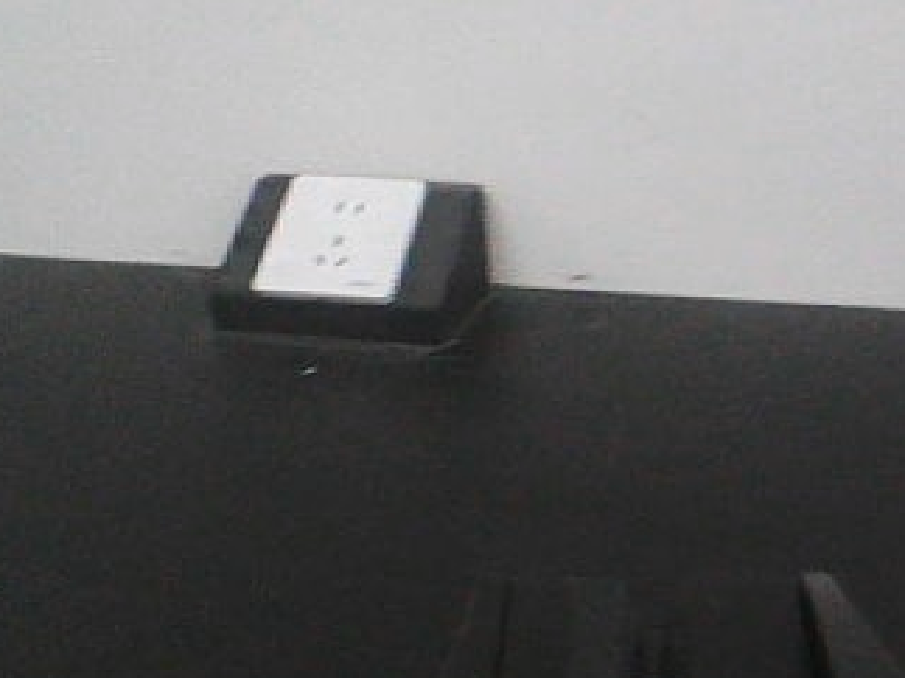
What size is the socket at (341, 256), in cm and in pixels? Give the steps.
Actual span ≈ 14.7 cm
Endpoints: (231, 248), (485, 267)
Span in the image = √((485 - 231)² + (267 - 248)²) = 255 px
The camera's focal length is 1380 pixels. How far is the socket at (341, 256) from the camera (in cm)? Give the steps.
Distance = focal length · actual span / span in the image = 1380 · 14.7 / 255 = 79.6 cm
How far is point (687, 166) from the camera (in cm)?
79.8
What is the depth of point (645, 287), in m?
0.837
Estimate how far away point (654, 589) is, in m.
0.572
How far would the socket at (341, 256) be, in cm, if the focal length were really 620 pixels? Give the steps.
Distance = focal length · actual span / span in the image = 620 · 14.7 / 255 = 35.7 cm
